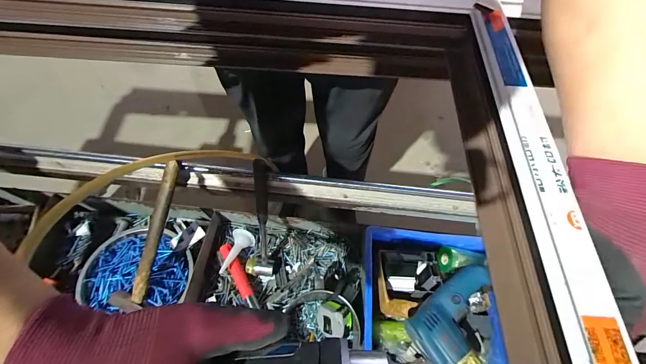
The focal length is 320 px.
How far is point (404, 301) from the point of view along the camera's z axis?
609mm

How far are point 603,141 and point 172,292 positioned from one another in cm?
68.4

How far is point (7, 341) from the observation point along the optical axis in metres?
0.182

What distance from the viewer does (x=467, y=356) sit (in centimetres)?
50.5

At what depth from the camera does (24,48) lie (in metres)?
0.498

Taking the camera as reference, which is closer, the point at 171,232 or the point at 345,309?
the point at 345,309

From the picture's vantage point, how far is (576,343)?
8.80 inches

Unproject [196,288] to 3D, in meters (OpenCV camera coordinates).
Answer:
(-0.252, 0.211, 0.631)

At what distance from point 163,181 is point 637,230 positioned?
0.602m

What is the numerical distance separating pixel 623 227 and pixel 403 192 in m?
0.368

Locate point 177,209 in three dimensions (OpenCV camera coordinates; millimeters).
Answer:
(-331, 62, 723)

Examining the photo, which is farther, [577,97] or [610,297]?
[577,97]

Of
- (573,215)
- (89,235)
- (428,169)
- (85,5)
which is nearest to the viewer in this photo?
(573,215)

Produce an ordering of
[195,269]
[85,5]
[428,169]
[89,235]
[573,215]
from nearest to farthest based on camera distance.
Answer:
[573,215]
[85,5]
[195,269]
[89,235]
[428,169]

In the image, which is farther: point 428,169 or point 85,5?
point 428,169

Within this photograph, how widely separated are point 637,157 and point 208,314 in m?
0.322

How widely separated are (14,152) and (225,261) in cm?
46.5

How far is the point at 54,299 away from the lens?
19.2 cm

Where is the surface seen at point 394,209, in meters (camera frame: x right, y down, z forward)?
(0.132, 0.051, 0.589)

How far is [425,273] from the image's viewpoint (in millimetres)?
645

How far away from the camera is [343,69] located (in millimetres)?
521

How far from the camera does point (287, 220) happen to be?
69.4cm

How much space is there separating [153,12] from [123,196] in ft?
1.377
